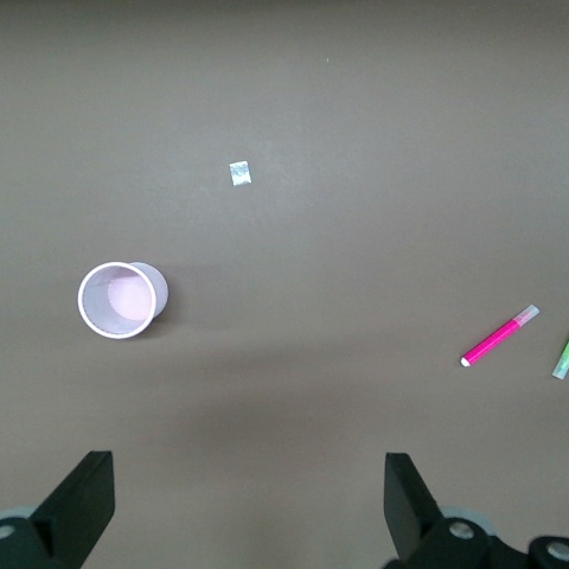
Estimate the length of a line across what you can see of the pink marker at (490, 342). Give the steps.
Real size ≈ 13.4 cm
Edges: (462, 364), (536, 308)
Size in the image = √((536 - 462)² + (364 - 308)²) = 93 px
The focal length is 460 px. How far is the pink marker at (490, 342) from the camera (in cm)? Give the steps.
Depth = focal length × real size / size in the image = 460 × 13.4 / 93 = 66.3 cm
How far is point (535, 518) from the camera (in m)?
0.70
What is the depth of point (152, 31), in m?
0.59
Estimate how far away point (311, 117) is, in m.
0.62
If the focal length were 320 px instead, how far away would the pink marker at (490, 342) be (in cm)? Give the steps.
Depth = focal length × real size / size in the image = 320 × 13.4 / 93 = 46.1 cm
